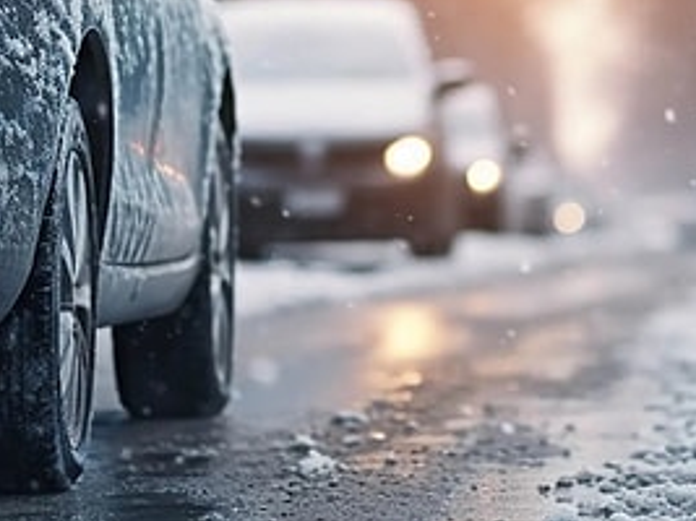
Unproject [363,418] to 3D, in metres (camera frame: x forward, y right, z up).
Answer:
(8.41, 0.04, -0.45)

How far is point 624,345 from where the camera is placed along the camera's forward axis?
41.3 ft

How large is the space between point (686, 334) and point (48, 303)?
7.98 metres

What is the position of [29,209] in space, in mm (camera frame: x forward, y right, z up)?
(5695, -614, 98)

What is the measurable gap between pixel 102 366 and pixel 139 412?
2699mm

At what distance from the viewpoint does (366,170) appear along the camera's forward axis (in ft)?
65.5

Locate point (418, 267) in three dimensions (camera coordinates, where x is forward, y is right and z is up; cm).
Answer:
(2258, 54, -5)

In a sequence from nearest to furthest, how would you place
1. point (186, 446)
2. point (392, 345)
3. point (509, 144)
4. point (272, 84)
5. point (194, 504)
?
point (194, 504), point (186, 446), point (392, 345), point (272, 84), point (509, 144)

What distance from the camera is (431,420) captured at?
8398 mm

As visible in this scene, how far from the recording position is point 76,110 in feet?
19.9

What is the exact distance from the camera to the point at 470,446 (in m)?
7.56

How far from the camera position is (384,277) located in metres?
20.2

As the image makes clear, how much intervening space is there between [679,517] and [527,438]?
6.60ft

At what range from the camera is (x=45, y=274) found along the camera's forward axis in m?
5.88

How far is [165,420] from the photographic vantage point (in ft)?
27.8

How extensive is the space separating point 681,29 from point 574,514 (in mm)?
67946

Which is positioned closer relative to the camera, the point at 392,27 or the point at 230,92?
the point at 230,92

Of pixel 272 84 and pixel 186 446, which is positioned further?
pixel 272 84

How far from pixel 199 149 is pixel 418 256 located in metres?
14.9

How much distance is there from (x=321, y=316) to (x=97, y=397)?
579 cm

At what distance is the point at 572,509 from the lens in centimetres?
603

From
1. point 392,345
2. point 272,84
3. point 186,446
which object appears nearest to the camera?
point 186,446

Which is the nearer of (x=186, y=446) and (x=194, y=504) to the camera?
(x=194, y=504)
